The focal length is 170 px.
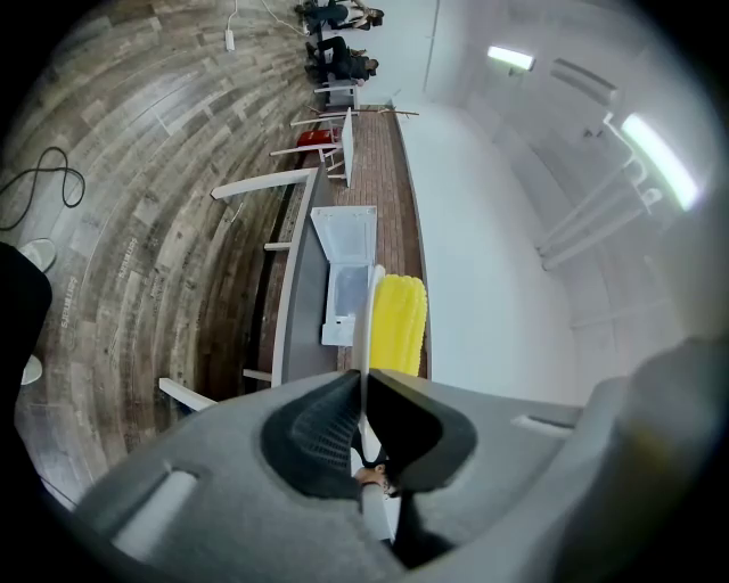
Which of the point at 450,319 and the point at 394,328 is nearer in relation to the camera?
the point at 394,328

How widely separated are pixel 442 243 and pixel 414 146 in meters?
1.517

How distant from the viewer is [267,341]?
4.108 ft

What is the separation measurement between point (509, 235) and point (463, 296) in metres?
0.938

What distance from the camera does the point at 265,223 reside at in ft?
4.719

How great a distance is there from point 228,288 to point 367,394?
135.1 centimetres

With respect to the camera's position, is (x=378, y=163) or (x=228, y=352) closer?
(x=228, y=352)

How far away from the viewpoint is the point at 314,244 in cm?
70.2

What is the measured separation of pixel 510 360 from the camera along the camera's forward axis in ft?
3.495

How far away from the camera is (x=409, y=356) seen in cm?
13.6

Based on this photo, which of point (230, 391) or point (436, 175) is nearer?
point (230, 391)

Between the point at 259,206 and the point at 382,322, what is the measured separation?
66.79 inches

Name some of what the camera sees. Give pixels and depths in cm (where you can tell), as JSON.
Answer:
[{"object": "plate", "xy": [367, 313]}, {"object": "corn", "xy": [399, 327], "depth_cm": 13.5}]

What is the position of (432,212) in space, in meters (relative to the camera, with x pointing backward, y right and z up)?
(-1.460, 0.623, 0.720)

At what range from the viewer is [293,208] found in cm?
166.1

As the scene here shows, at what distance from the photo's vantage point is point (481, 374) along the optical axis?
1.056 meters

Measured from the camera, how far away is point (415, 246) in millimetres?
1487

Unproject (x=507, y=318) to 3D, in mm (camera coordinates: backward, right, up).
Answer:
(-1161, 1161, -235)
